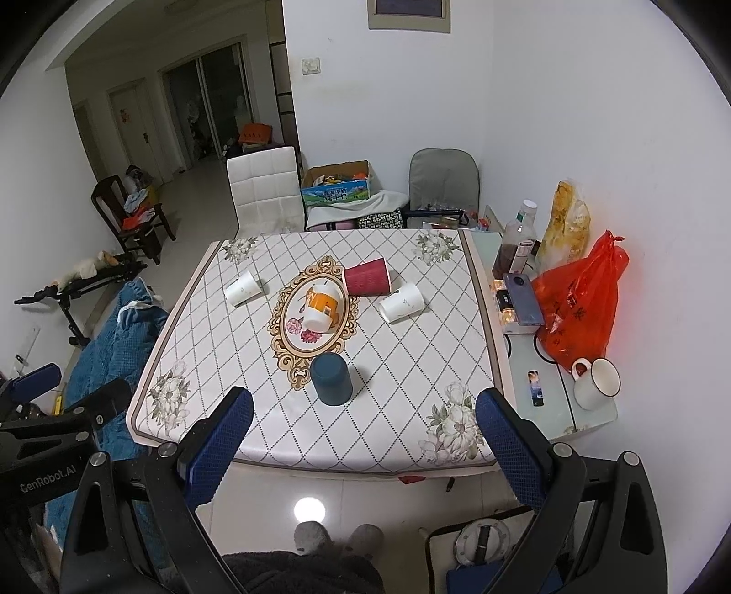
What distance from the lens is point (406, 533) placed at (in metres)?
0.937

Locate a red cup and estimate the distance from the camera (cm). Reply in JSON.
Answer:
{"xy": [366, 276], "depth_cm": 64.2}

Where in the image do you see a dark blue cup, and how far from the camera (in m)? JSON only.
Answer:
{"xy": [331, 379], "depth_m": 0.466}

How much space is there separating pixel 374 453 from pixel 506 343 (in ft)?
1.276

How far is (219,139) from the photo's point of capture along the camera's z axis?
11.449ft

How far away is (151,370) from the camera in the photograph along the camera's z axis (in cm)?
59.7

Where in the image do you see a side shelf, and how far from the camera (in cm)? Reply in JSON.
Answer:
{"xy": [548, 392], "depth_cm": 51.4}

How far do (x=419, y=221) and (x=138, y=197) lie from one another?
238.6cm

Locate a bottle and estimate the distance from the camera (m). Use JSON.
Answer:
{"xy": [516, 241], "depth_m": 0.574}

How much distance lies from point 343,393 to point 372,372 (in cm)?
9.1

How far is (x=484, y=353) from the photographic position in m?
0.588

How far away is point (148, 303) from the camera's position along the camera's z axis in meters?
1.113

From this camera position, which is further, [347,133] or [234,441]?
[347,133]

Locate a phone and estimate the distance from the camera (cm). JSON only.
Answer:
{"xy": [523, 299], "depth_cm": 58.8}

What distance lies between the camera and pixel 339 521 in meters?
0.992

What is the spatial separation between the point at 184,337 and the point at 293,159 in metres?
1.033

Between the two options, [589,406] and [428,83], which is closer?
[589,406]

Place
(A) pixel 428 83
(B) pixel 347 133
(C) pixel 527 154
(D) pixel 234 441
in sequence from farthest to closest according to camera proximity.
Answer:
(B) pixel 347 133, (A) pixel 428 83, (C) pixel 527 154, (D) pixel 234 441

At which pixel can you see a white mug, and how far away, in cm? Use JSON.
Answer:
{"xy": [596, 383], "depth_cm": 42.1}

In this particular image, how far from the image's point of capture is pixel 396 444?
1.583ft

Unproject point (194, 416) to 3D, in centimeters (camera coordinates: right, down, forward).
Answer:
(-38.5, 24.1, 52.5)

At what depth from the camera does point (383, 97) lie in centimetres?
106.5

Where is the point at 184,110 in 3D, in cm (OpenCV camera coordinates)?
(-308.2, -345.6, 317.8)
